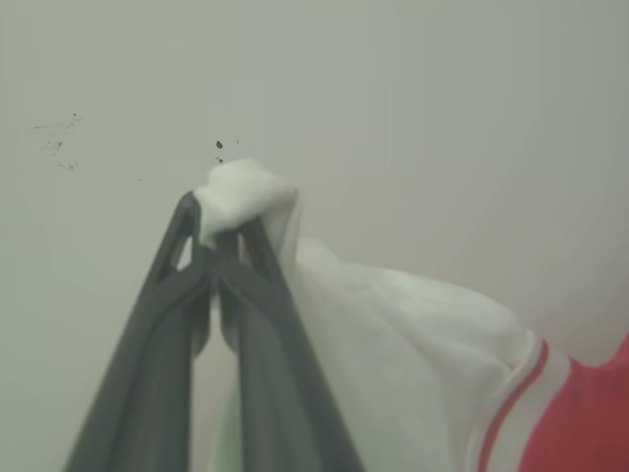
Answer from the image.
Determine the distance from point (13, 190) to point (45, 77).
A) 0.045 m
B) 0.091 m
B)
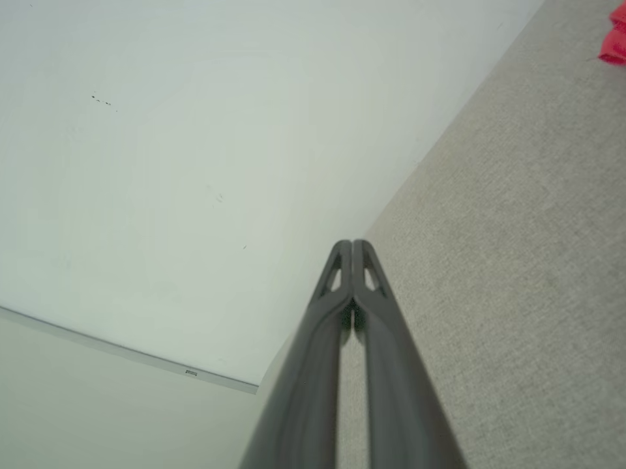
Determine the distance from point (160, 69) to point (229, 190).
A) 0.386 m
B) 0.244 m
B)
